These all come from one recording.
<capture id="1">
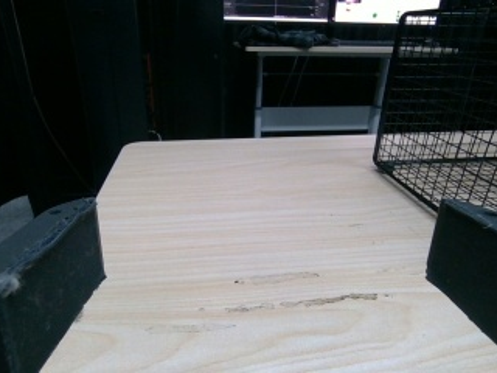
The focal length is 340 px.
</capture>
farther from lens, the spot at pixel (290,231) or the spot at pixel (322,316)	spot at pixel (290,231)
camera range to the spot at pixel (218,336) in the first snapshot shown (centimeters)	18.2
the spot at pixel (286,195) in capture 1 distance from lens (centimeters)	35.0
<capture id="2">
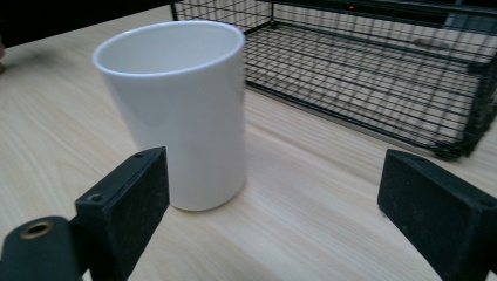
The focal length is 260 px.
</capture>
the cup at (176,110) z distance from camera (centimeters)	11.2
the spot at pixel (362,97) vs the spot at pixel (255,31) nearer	spot at pixel (362,97)
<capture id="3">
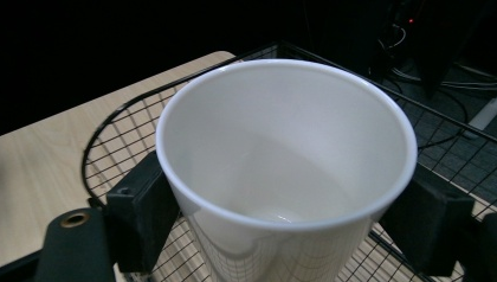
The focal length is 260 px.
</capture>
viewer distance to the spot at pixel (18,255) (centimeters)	26.7
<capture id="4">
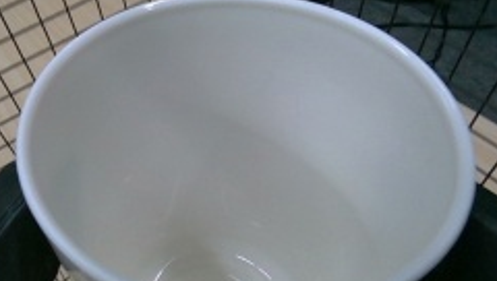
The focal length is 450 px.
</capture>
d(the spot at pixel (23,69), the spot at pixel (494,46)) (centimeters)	131.2
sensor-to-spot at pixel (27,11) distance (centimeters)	40.4
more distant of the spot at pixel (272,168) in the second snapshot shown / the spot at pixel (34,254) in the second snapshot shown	spot at pixel (272,168) in the second snapshot shown
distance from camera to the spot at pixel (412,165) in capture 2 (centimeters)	7.9
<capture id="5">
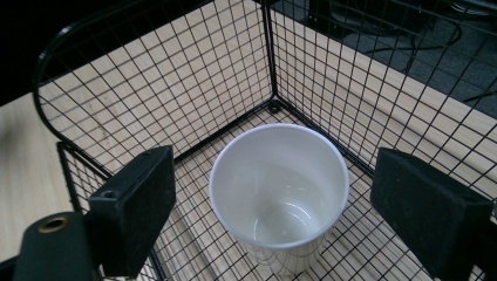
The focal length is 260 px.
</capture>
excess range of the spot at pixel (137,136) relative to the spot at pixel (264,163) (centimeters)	14.0
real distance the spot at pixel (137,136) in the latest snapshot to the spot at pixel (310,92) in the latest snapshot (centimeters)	22.3
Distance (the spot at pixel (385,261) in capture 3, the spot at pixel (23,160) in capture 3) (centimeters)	47.4
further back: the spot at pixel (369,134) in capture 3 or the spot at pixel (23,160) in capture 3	spot at pixel (23,160) in capture 3
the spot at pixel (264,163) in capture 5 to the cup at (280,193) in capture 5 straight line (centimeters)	5.6
